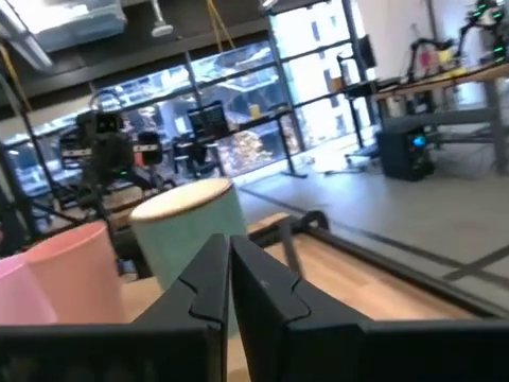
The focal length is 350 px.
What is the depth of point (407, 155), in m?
3.408
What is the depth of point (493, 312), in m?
0.390
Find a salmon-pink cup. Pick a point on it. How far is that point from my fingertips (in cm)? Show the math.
Where the fingertips would meet: at (237, 249), depth ≈ 10.9 cm
Salmon-pink cup: at (71, 263), depth ≈ 30.2 cm
Forward = object depth − fingertip depth = 30.2 − 10.9 = 19.3 cm
Right of the fingertips ≈ -12.7 cm
Down from the fingertips ≈ 4.5 cm
Distance = √(forward² + right² + down²) = √(19.3² + (-12.7)² + 4.5²) = 23.5 cm
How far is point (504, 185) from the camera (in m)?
2.734
